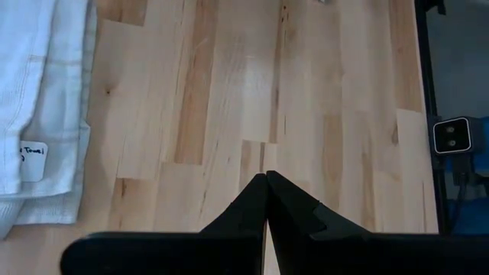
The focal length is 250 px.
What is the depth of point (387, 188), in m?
0.319
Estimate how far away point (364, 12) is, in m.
0.369
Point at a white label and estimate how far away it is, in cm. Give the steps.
Pixel: (33, 149)
Endpoints: (32, 181), (34, 142)
Size in the image = sqrt((34 - 32)^2 + (181 - 142)^2) = 39 px
Actual size ≈ 3.4 cm
Distance from the camera = focal length * actual size / size in the image = 250 * 3.4 / 39 = 21.8 cm
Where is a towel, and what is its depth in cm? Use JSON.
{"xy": [41, 202], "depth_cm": 22.9}
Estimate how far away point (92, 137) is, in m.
0.254
